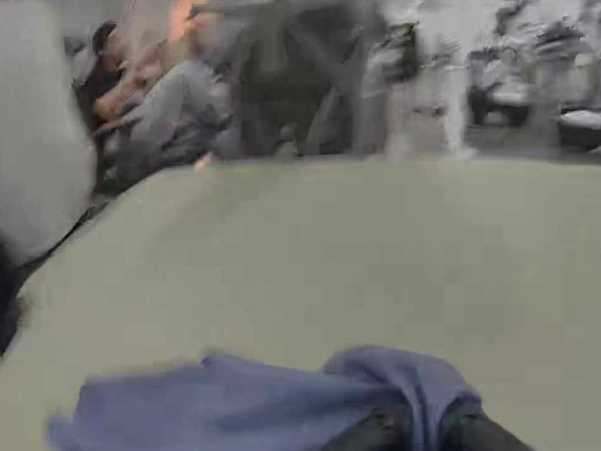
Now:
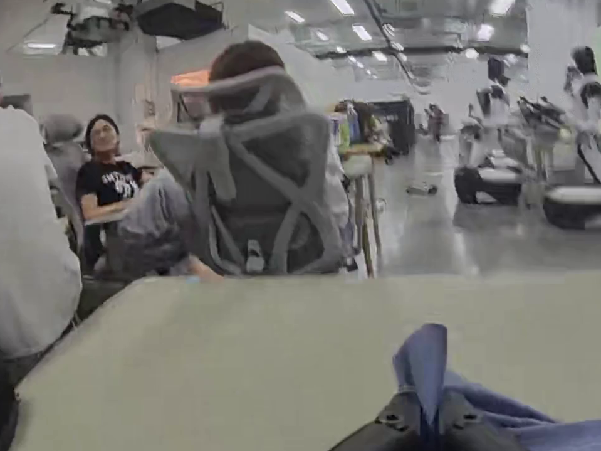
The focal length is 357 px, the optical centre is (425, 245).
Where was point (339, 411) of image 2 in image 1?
[397, 260]
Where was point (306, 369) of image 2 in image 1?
[353, 227]
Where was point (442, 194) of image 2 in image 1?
[450, 116]
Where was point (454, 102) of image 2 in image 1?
[463, 30]
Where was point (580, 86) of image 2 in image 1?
[600, 11]
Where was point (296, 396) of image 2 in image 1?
[346, 249]
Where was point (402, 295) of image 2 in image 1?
[440, 171]
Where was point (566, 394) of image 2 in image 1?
out of view
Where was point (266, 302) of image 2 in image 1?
[299, 178]
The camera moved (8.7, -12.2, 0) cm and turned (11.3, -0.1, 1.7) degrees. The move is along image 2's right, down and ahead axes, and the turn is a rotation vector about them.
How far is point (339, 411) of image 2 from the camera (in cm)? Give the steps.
Same point in image 1: (397, 260)
Lens distortion: too large to triangulate
Estimated depth ≈ 46.5 cm
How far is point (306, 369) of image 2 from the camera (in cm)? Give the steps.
Same point in image 1: (353, 227)
Lens distortion: too large to triangulate
Estimated depth ≈ 55.5 cm
